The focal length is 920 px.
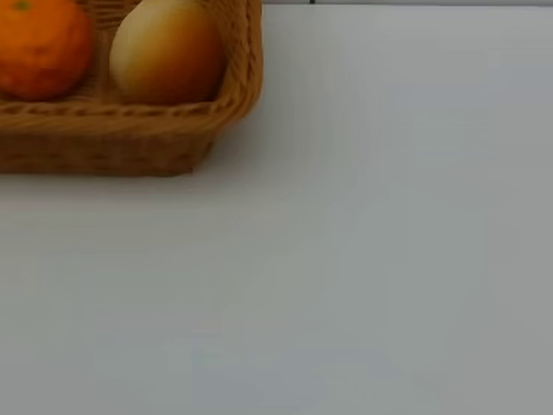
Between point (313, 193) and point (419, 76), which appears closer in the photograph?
point (313, 193)

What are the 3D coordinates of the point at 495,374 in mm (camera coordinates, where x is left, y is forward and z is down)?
(-106, 466, 82)

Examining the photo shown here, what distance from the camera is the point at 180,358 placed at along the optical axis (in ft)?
1.509

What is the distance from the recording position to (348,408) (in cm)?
44.5

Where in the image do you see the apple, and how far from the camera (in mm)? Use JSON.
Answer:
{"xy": [165, 47], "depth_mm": 526}

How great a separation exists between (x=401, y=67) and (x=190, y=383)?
29.8 centimetres

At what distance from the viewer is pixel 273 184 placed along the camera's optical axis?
0.557 m

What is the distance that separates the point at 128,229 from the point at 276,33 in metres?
0.219

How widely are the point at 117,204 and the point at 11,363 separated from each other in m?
0.124

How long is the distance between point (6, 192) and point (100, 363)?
142 mm

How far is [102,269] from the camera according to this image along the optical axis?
0.500 meters

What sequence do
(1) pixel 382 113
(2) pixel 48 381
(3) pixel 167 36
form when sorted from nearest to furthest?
1. (2) pixel 48 381
2. (3) pixel 167 36
3. (1) pixel 382 113

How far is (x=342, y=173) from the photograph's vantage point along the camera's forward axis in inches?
22.37

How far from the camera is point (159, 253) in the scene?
1.678 feet

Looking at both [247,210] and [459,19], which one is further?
[459,19]

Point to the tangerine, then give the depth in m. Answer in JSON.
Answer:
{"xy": [31, 39], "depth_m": 0.550}

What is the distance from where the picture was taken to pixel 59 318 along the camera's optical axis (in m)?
0.474

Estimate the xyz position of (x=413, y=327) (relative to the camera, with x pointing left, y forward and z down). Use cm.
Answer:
(-7.0, 48.4, 6.2)

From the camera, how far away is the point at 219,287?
495 millimetres
